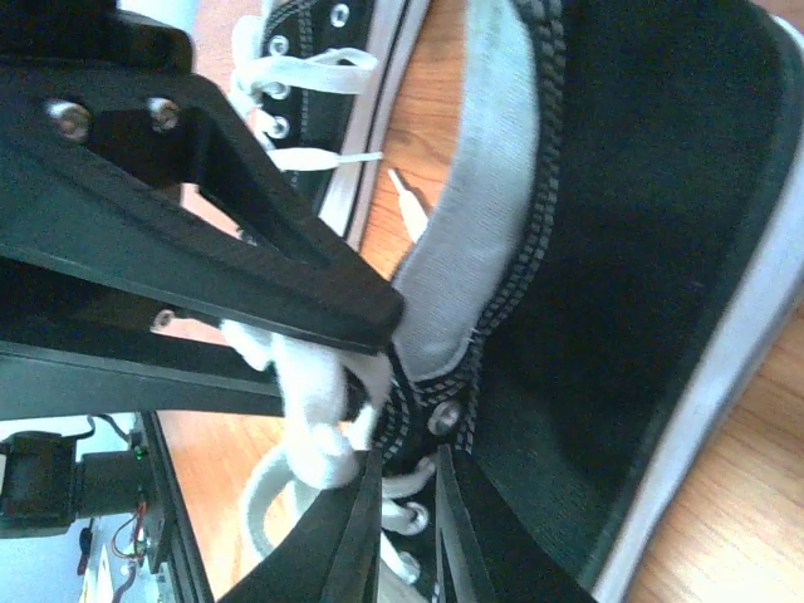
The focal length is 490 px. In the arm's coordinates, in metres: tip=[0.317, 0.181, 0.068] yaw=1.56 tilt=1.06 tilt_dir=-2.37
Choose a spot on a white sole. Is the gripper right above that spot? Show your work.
White sole: at (766, 298)
Going straight down, the gripper lands at: (520, 465)
Gap right in the image ≈ 0.051 m
Gap up in the image ≈ 0.033 m
Image right, in the arm's axes = (cos(yaw), sin(yaw)) = (cos(1.56), sin(1.56)) = (0.011, 1.000)
Image up, in the arm's axes = (-sin(yaw), cos(yaw)) = (-1.000, 0.011)
Move = gap right × image right + gap up × image up = 0.051 × (0.011, 1.000) + 0.033 × (-1.000, 0.011) = (-0.032, 0.051) m
New position = tip + move = (0.317, 0.181) + (-0.032, 0.051) = (0.285, 0.232) m
Distance to move = √((-0.032)² + 0.051²) = 0.060 m
Lined up (within 0.02 m)? 0.060 ≥ 0.02, so no
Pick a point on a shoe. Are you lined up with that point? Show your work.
Shoe: at (319, 65)
Going straight down, the gripper lands at: (520, 465)
Gap right in the image ≈ -0.068 m
Gap up in the image ≈ 0.138 m
Image right, in the arm's axes = (cos(yaw), sin(yaw)) = (cos(1.56), sin(1.56)) = (0.011, 1.000)
Image up, in the arm's axes = (-sin(yaw), cos(yaw)) = (-1.000, 0.011)
Move = gap right × image right + gap up × image up = -0.068 × (0.011, 1.000) + 0.138 × (-1.000, 0.011) = (-0.139, -0.066) m
New position = tip + move = (0.317, 0.181) + (-0.139, -0.066) = (0.178, 0.115) m
Distance to move = √((-0.139)² + (-0.066)²) = 0.154 m
Lined up (within 0.02 m)? 0.154 ≥ 0.02, so no
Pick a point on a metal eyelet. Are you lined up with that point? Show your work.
Metal eyelet: at (278, 44)
Going straight down, the gripper lands at: (520, 465)
Gap right in the image ≈ -0.106 m
Gap up in the image ≈ 0.172 m
Image right, in the arm's axes = (cos(yaw), sin(yaw)) = (cos(1.56), sin(1.56)) = (0.011, 1.000)
Image up, in the arm's axes = (-sin(yaw), cos(yaw)) = (-1.000, 0.011)
Move = gap right × image right + gap up × image up = -0.106 × (0.011, 1.000) + 0.172 × (-1.000, 0.011) = (-0.173, -0.104) m
New position = tip + move = (0.317, 0.181) + (-0.173, -0.104) = (0.144, 0.077) m
Distance to move = √((-0.173)² + (-0.104)²) = 0.202 m
Lined up (within 0.02 m)? 0.202 ≥ 0.02, so no
